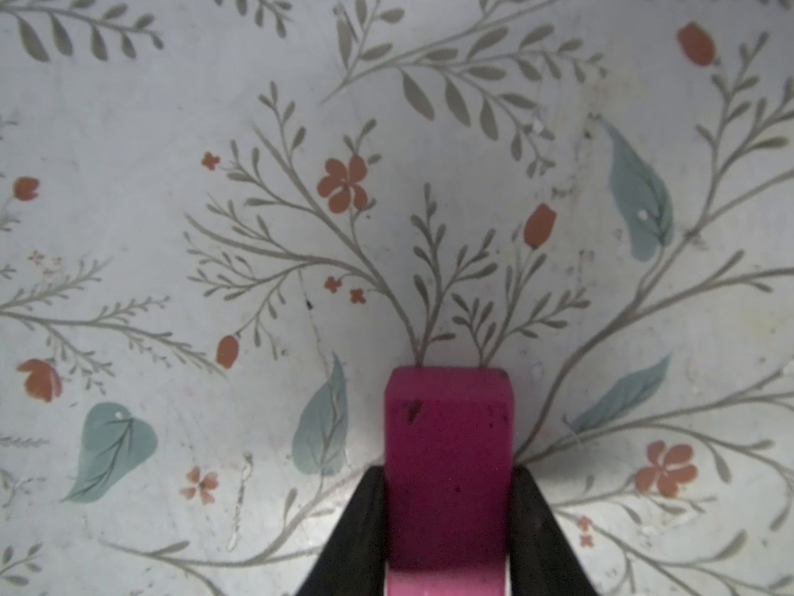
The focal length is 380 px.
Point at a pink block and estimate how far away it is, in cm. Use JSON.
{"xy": [448, 408], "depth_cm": 8.2}
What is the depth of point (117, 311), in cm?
9.9
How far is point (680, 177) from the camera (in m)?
0.089
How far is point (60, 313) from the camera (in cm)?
10.0
